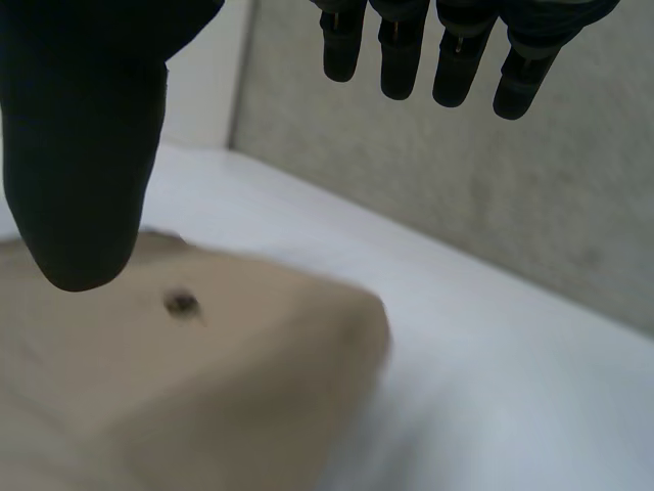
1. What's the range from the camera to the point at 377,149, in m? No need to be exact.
I'd say 0.75 metres.
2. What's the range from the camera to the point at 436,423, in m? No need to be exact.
I'd say 0.28 metres.
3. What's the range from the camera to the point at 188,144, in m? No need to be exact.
I'd say 0.89 metres.
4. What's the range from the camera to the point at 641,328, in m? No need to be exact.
I'd say 0.55 metres.
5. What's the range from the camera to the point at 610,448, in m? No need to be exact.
I'd say 0.30 metres.
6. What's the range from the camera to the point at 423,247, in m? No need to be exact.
I'd say 0.64 metres.
